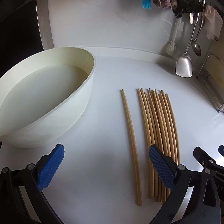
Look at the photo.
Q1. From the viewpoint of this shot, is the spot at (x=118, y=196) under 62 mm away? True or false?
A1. False.

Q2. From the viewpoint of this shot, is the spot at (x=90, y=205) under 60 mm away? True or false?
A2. False.

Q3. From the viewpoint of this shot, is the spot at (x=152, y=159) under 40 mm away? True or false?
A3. False.

